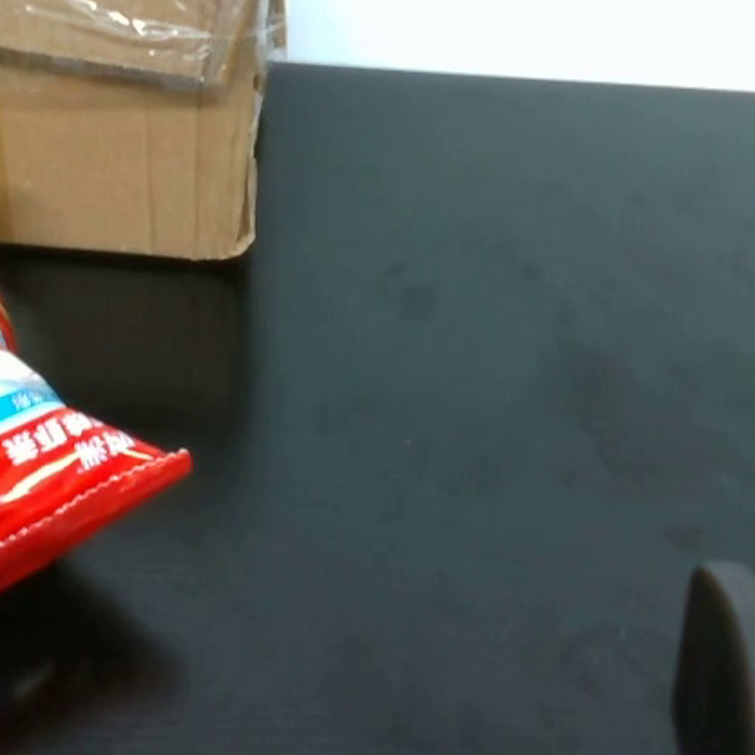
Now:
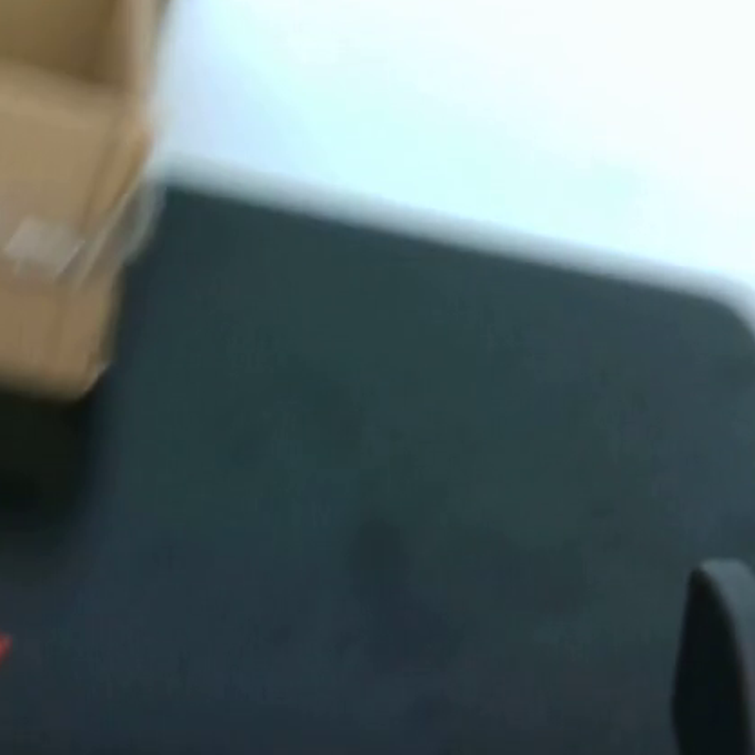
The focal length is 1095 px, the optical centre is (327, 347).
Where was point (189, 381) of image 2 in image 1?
[357, 233]
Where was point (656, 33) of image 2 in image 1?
out of view
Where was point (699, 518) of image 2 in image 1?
out of view
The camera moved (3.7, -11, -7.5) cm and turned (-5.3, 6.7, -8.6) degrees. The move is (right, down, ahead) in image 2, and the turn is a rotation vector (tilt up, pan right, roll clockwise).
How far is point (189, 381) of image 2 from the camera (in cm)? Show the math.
In image 1: (357, 233)
Lens distortion: small
Corrected for the turn = (357, 233) rotated by (5.3, -6.7, 8.6) degrees = (253, 125)
Parallax in y = 125 - 381 = -256 px
Pixels from centre = 125 - 347 = -222 px
Depth = (focal length · move down - pixels from centre · move ahead) / parallax = (1095 · (-11) - (-222) · (-7.5)) / (-256) = (-12045 - 1665) / (-256) = -13710 / (-256) = 53.6 cm
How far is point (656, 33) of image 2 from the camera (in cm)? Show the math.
In image 1: out of view, so can't triangulate
Depth by eye ≈ 61.4 cm
